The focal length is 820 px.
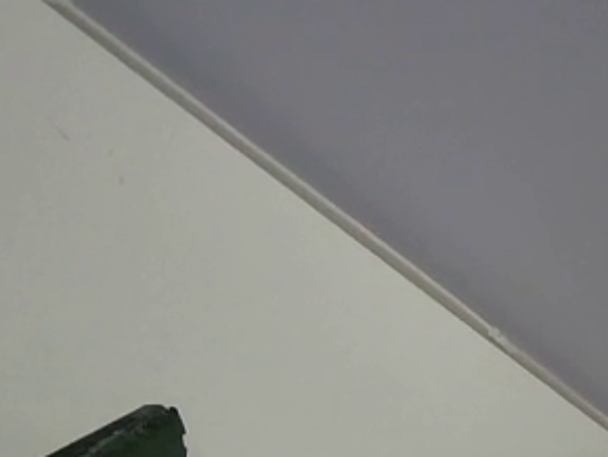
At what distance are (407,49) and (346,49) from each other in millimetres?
56

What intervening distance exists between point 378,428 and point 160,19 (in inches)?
16.55

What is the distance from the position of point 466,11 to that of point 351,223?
240 millimetres

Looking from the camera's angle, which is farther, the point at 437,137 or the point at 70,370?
the point at 437,137

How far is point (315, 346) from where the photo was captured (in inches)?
26.79

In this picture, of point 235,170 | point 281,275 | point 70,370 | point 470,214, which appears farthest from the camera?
point 470,214

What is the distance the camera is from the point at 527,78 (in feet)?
2.46

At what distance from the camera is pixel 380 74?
78.1cm

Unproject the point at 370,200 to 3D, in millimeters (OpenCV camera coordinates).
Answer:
(69, -28, 855)

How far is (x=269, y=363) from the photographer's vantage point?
2.076ft

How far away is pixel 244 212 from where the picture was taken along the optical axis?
29.25 inches

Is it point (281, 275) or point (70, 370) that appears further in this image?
point (281, 275)

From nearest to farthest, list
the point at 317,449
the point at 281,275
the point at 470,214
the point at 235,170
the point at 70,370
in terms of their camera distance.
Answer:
the point at 70,370
the point at 317,449
the point at 281,275
the point at 235,170
the point at 470,214

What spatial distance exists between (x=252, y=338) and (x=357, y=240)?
24.7 centimetres

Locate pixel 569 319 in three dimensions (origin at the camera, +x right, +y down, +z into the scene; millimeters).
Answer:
(295, 100, 883)

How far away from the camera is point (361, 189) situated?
0.85 metres

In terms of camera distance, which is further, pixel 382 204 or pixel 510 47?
pixel 382 204

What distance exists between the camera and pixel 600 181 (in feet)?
2.58

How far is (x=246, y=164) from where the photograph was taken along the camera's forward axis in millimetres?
790

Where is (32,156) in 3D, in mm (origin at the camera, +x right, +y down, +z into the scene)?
(-188, -48, 628)

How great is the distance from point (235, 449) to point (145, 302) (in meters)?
0.12

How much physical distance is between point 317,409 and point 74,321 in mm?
192

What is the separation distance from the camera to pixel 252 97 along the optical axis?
0.82 metres
